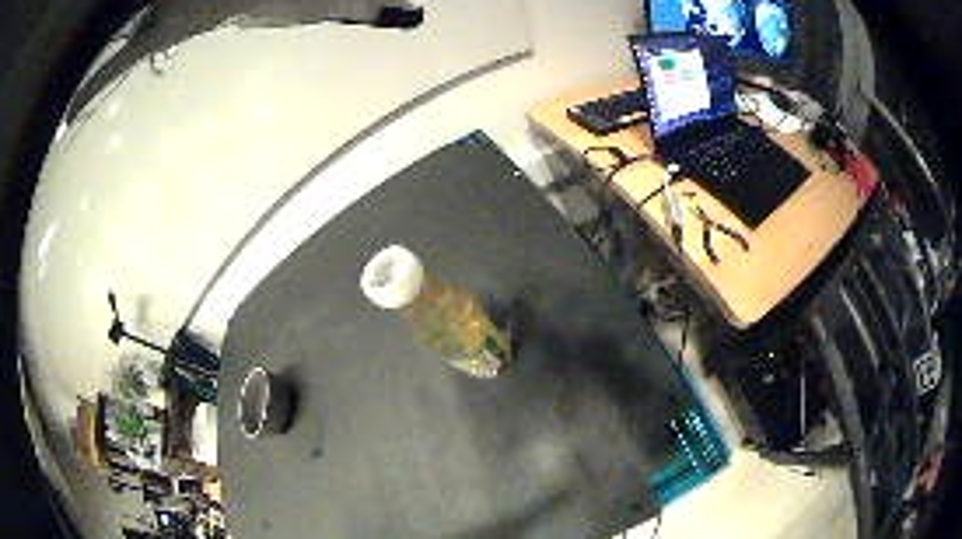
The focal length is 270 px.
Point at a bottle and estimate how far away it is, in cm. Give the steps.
Location: (446, 316)
Edges: (420, 336), (456, 289)
Size in the image = √((456 - 420)² + (336 - 289)²) = 59 px
Physical size ≈ 5.0 cm
Depth = focal length · physical size / size in the image = 270 · 5.0 / 59 = 22.9 cm
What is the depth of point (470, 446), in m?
0.323
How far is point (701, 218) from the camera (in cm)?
35.3
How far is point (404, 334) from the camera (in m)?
0.438
